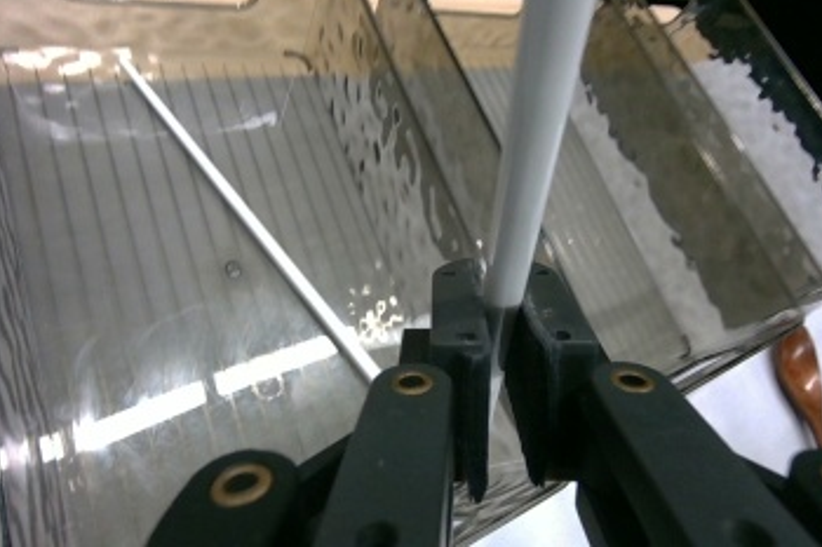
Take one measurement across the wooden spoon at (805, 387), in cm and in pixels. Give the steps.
Real size ≈ 2.6 cm
Opposite edges: (784, 392), (821, 384)
Size in the image = √((821 - 784)² + (392 - 384)²) = 38 px
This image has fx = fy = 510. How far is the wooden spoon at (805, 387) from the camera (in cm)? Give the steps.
Depth = focal length · real size / size in the image = 510 · 2.6 / 38 = 34.9 cm
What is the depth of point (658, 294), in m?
0.343
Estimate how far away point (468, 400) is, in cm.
7.8
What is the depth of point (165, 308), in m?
0.210
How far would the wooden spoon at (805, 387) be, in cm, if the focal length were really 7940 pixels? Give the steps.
Depth = focal length · real size / size in the image = 7940 · 2.6 / 38 = 543.3 cm
